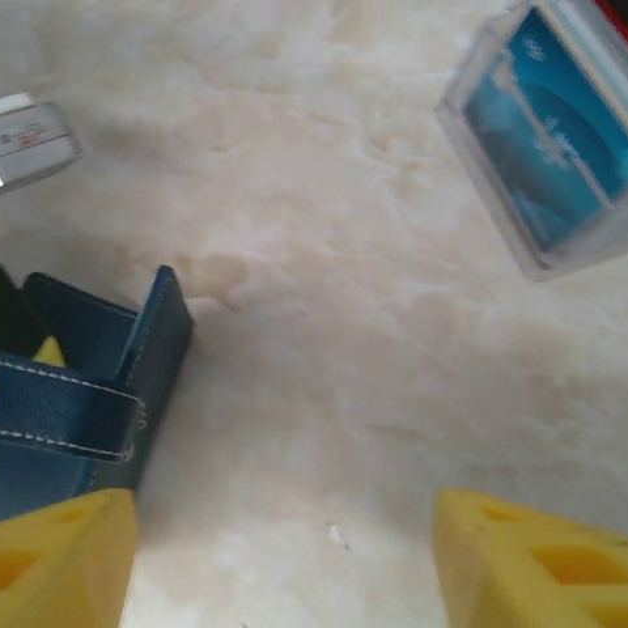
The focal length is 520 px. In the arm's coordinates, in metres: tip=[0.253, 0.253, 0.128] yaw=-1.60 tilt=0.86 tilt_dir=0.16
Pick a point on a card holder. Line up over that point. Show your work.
Card holder: pixel (46, 432)
Spot straight below the gripper: (346, 523)
Error right in the picture ≈ -0.065 m
Error up in the picture ≈ 0.020 m
Picture right, in the arm's axes = (cos(yaw), sin(yaw)) = (cos(-1.60), sin(-1.60)) = (-0.029, -1.000)
Picture up, in the arm's axes = (-sin(yaw), cos(yaw)) = (1.000, -0.029)
Move = error right × picture right + error up × picture up = -0.065 × (-0.029, -1.000) + 0.020 × (1.000, -0.029) = (0.022, 0.064) m
Goal = tip + move = (0.253, 0.253) + (0.022, 0.064) = (0.275, 0.317) m
Length of the move = √(0.022² + 0.064²) = 0.068 m
Lined up already (within 0.02 m)? 0.068 ≥ 0.02, so no
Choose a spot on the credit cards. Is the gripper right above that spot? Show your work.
Credit cards: pixel (556, 131)
Spot straight below the gripper: (346, 523)
Error right in the picture ≈ 0.093 m
Error up in the picture ≈ 0.140 m
Picture right, in the arm's axes = (cos(yaw), sin(yaw)) = (cos(-1.60), sin(-1.60)) = (-0.029, -1.000)
Picture up, in the arm's axes = (-sin(yaw), cos(yaw)) = (1.000, -0.029)
Move = error right × picture right + error up × picture up = 0.093 × (-0.029, -1.000) + 0.140 × (1.000, -0.029) = (0.137, -0.097) m
Goal = tip + move = (0.253, 0.253) + (0.137, -0.097) = (0.390, 0.156) m
Length of the move = √(0.137² + (-0.097)²) = 0.168 m
Lined up (within 0.02 m)? 0.168 ≥ 0.02, so no
